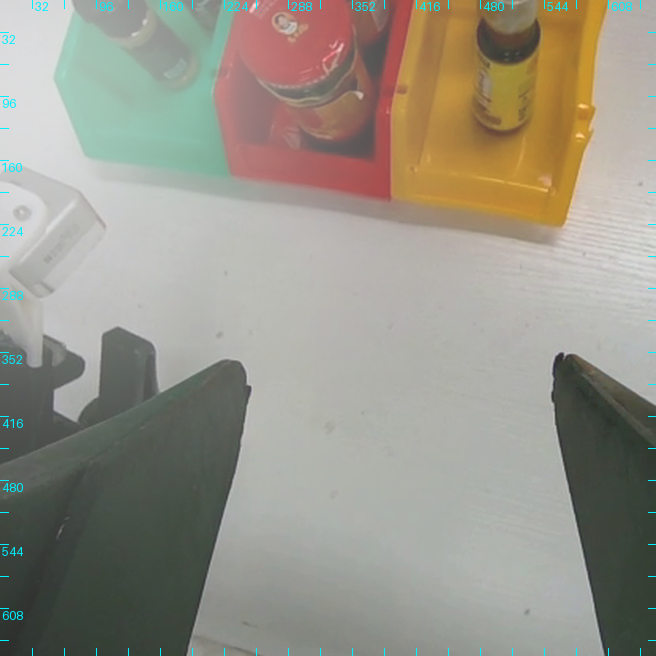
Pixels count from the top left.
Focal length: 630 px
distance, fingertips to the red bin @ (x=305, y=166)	31 cm
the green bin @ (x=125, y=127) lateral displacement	Left 23 cm
